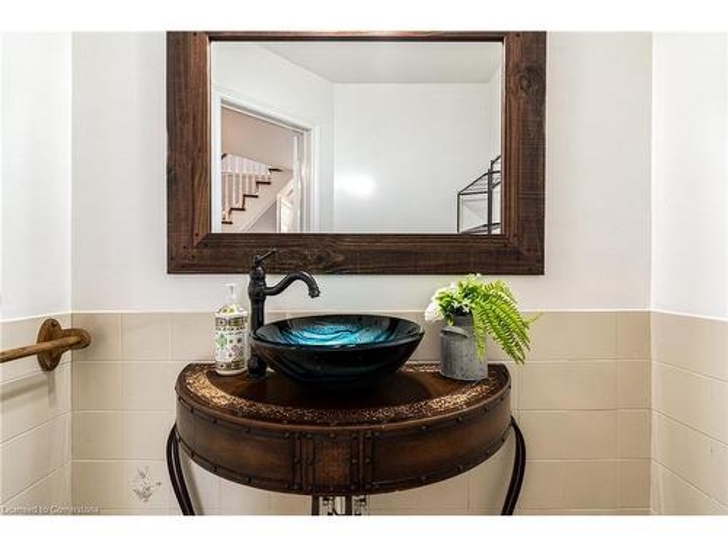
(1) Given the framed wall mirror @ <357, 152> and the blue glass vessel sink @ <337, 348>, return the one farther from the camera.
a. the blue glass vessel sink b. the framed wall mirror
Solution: b. the framed wall mirror
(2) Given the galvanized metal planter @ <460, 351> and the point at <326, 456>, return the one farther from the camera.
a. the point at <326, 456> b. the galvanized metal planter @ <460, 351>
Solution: b. the galvanized metal planter @ <460, 351>
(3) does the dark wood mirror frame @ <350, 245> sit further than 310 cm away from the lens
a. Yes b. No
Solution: b. No
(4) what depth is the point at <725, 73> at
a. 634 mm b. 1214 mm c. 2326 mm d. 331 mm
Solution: b. 1214 mm
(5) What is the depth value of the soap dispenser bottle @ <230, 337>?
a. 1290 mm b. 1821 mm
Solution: a. 1290 mm
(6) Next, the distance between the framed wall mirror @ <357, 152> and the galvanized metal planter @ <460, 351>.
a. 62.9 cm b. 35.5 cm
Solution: a. 62.9 cm
